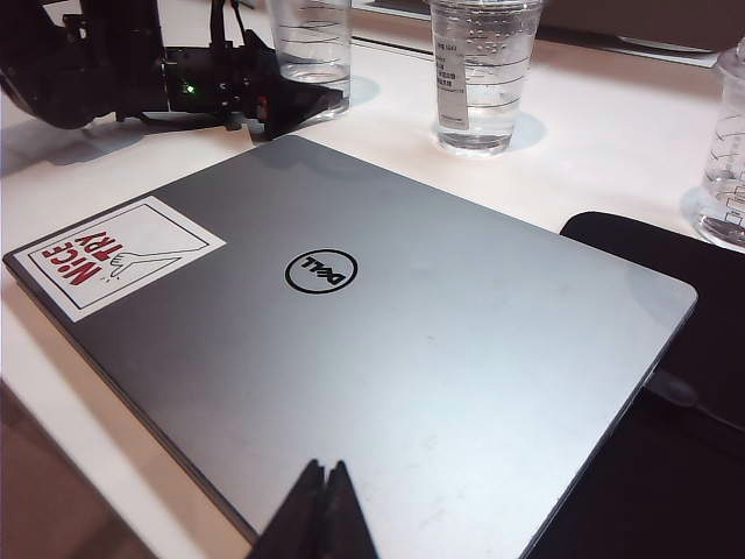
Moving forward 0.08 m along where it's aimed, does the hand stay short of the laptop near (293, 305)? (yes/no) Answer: yes
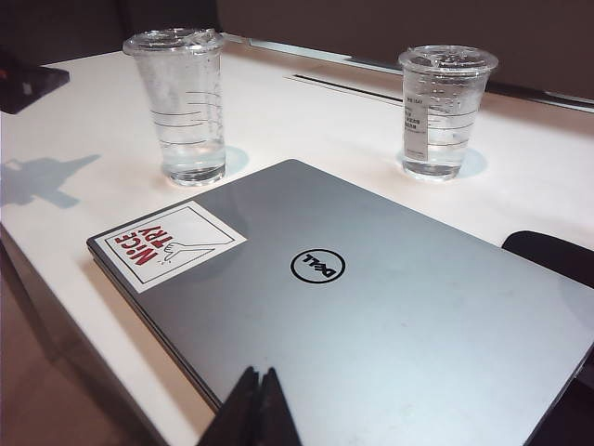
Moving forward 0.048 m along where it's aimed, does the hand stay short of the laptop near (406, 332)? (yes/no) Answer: yes
